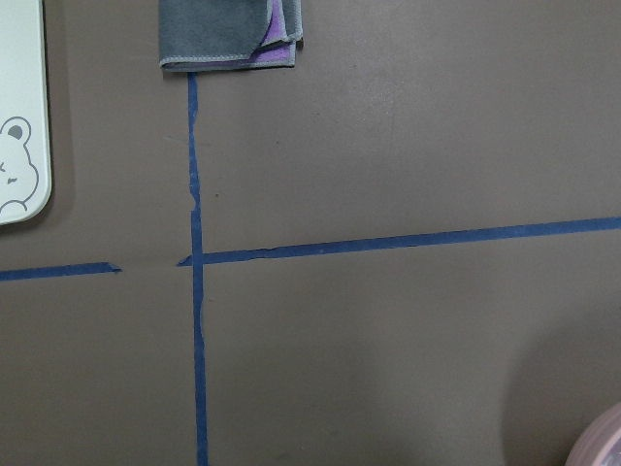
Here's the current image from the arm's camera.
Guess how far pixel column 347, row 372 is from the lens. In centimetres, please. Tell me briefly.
In this image, the depth of pixel column 347, row 372 is roughly 38.2 cm.
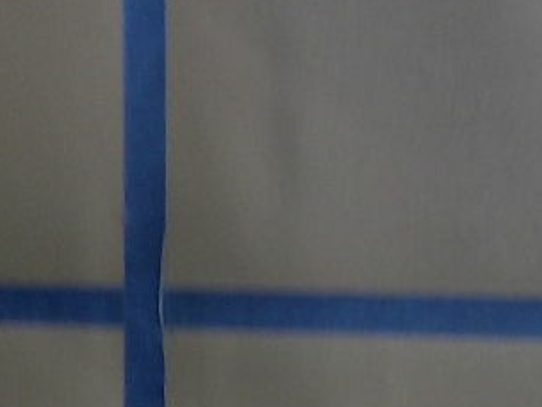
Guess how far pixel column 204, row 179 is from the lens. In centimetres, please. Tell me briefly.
In this image, the depth of pixel column 204, row 179 is roughly 19.1 cm.
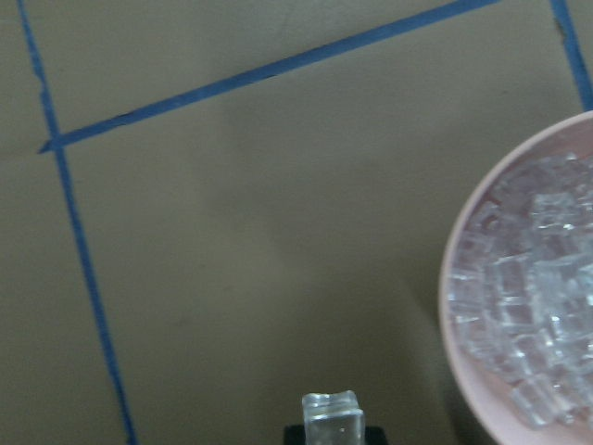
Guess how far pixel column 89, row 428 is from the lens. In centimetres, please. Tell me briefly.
In this image, the depth of pixel column 89, row 428 is roughly 36.7 cm.
